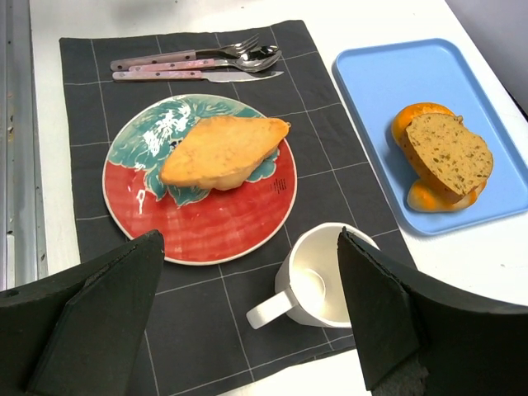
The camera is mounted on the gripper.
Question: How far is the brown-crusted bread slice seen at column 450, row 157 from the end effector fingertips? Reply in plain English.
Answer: The gap is 13.2 in.

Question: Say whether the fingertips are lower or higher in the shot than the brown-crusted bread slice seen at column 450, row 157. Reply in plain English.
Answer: In the shot, the fingertips appear lower than the brown-crusted bread slice seen at column 450, row 157.

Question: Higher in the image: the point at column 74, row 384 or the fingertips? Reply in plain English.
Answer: The fingertips are higher in the image.

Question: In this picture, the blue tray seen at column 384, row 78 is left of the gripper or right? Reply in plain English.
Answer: Right.

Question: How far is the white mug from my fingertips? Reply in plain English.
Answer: That's about 8.6 in.

